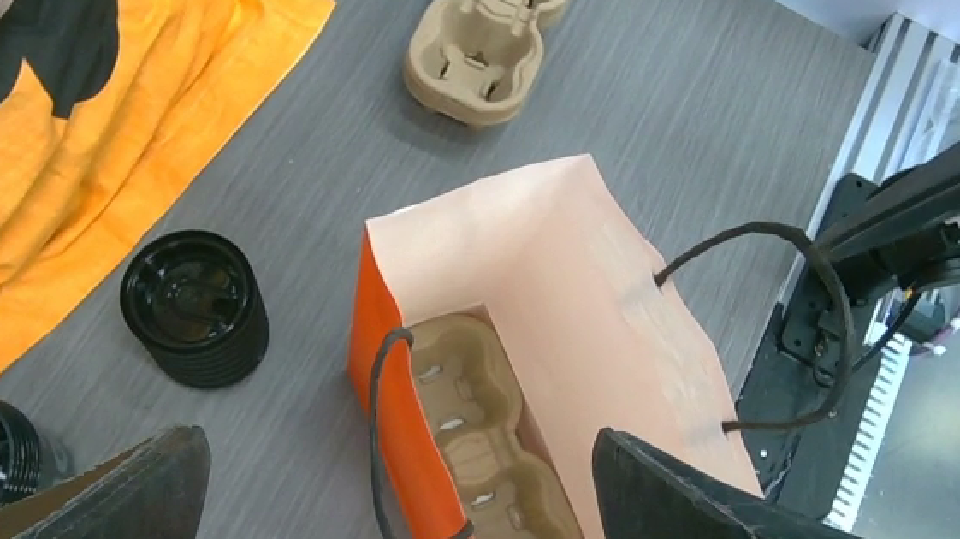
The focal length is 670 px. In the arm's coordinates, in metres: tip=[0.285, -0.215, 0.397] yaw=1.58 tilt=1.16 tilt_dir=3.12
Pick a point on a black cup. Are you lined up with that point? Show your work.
Black cup: at (190, 293)
Spot straight below the gripper: (364, 519)
Offset right in the image ~ -0.125 m
Offset up in the image ~ 0.148 m
Image right, in the arm's axes = (cos(yaw), sin(yaw)) = (cos(1.58), sin(1.58)) = (-0.009, 1.000)
Image up, in the arm's axes = (-sin(yaw), cos(yaw)) = (-1.000, -0.009)
Move = offset right * image right + offset up * image up = -0.125 * (-0.009, 1.000) + 0.148 * (-1.000, -0.009) = (-0.147, -0.126) m
New position = tip + move = (0.285, -0.215) + (-0.147, -0.126) = (0.138, -0.341) m
Distance to move = sqrt((-0.147)**2 + (-0.126)**2) = 0.194 m
Lined up (within 0.02 m)? 0.194 >= 0.02, so no
